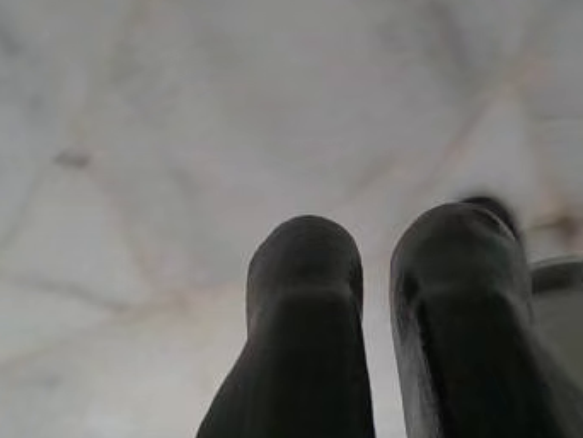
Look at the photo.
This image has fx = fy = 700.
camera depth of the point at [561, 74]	58.5 cm
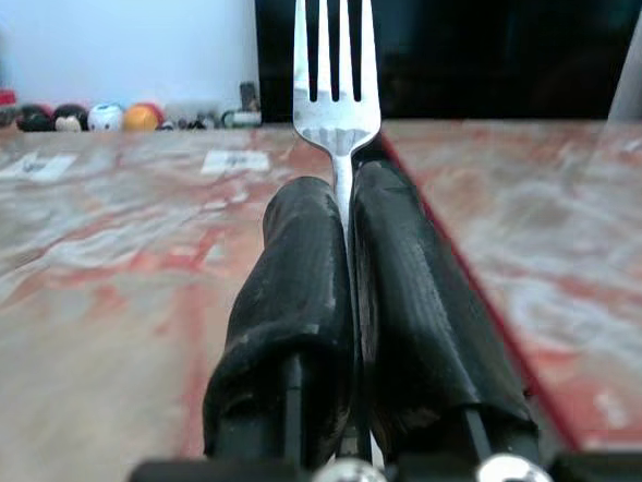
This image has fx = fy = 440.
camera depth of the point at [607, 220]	46.0 cm
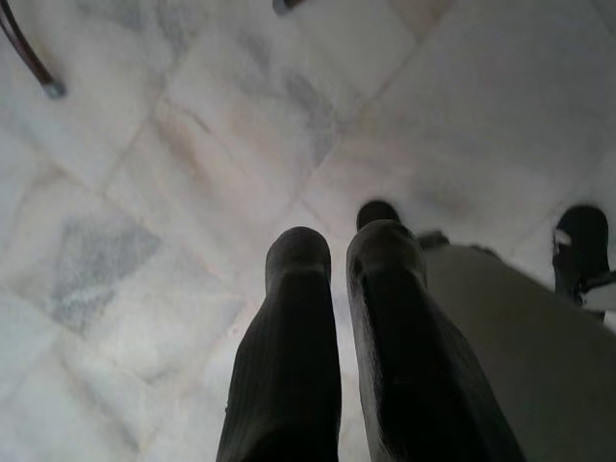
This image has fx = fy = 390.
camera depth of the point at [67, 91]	63.6 cm
